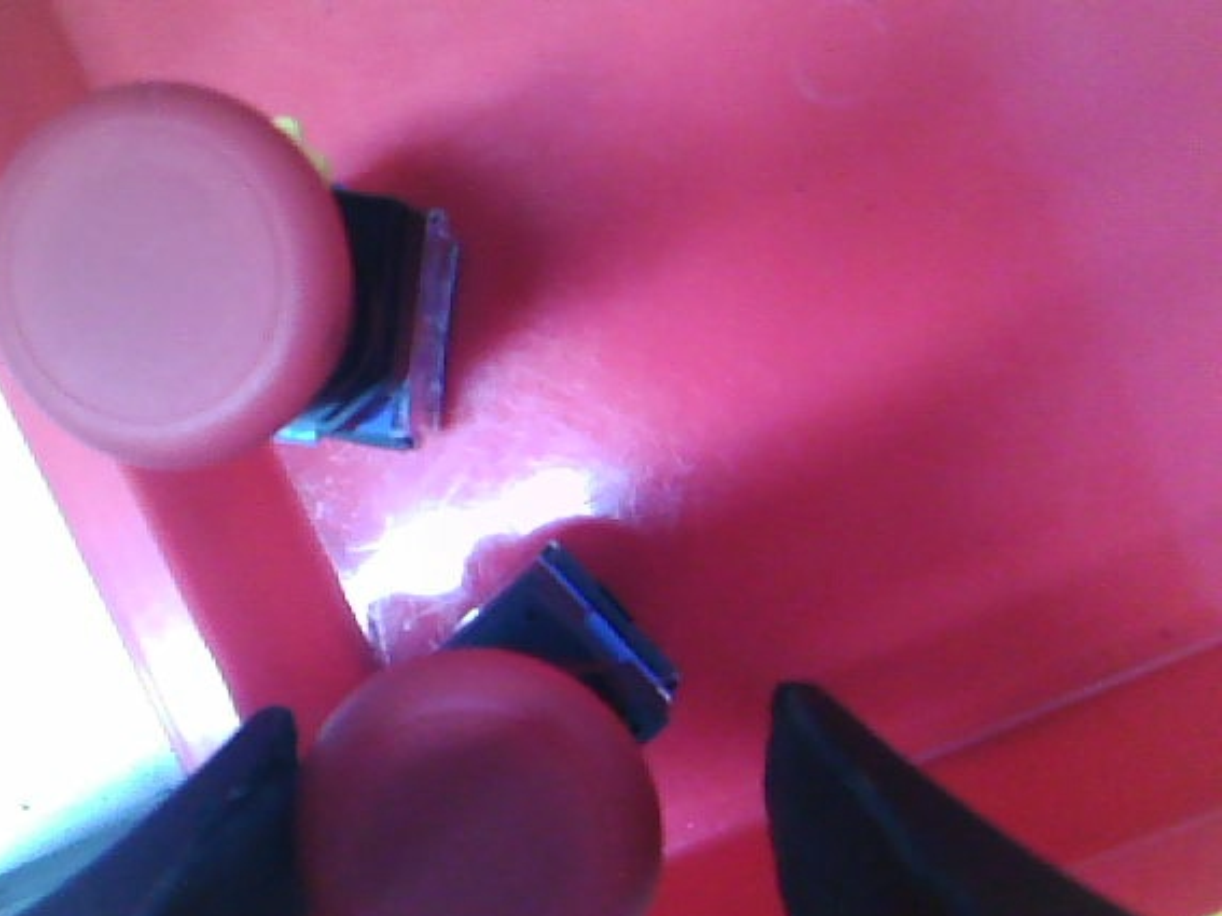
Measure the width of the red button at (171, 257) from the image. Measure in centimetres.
3.7 centimeters

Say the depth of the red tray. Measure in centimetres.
17.0 centimeters

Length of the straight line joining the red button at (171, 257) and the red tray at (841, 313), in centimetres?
10.8 centimeters

